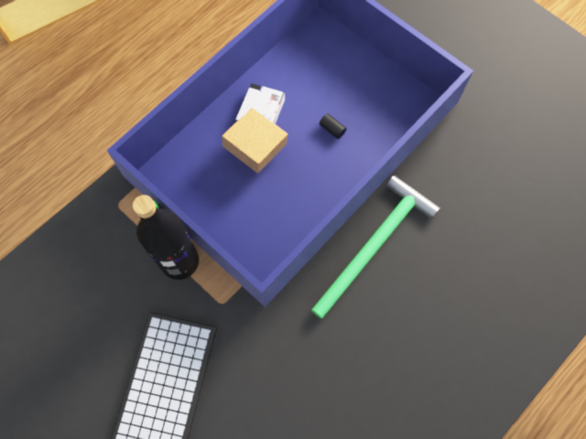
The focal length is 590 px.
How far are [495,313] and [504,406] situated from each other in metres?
0.17

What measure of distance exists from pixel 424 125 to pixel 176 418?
70.9 cm

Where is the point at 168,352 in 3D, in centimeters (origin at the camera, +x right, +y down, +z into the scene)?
(-22.6, 24.3, 107.6)

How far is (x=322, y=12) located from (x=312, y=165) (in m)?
0.39

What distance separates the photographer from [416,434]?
1.04 metres

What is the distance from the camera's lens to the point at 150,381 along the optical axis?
1.06 m

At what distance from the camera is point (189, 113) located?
48.23 inches

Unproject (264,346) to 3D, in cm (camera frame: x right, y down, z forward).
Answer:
(-5.3, 23.5, 109.4)

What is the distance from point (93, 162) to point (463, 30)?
1.41 meters

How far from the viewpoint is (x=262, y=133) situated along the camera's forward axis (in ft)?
3.81

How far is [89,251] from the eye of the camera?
3.791ft

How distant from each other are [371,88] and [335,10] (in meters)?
0.20

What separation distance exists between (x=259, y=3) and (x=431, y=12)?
1.23 metres

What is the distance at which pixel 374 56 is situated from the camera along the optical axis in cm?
130.8

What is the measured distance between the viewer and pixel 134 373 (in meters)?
1.06

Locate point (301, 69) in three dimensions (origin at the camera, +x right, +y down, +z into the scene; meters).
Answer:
(0.019, -0.328, 1.295)

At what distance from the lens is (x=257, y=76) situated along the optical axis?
1.29 metres

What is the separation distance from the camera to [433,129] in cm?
124.9
